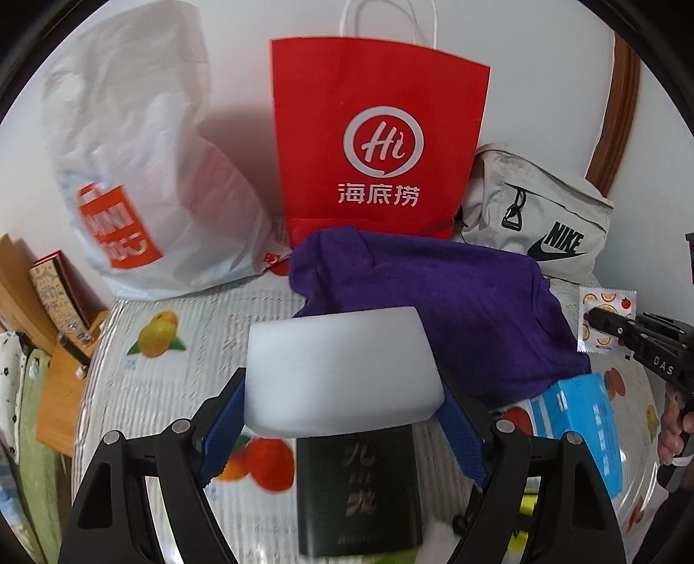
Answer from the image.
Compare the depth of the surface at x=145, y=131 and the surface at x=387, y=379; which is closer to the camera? the surface at x=387, y=379
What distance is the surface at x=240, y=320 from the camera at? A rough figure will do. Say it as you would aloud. two hundred eighty millimetres
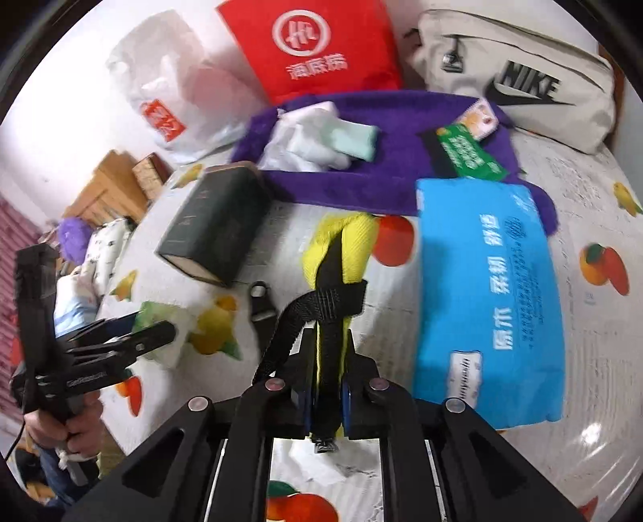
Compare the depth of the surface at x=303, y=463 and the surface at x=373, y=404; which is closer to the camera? the surface at x=373, y=404
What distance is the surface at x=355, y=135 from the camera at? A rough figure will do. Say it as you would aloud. two hundred fifty-four millimetres
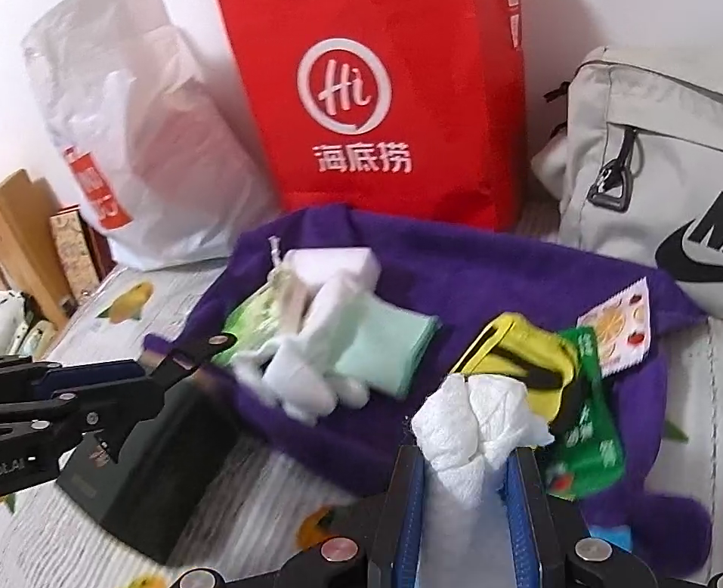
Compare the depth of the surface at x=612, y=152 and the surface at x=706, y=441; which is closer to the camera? the surface at x=706, y=441
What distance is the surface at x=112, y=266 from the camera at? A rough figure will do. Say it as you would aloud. eight hundred sixty-eight millimetres
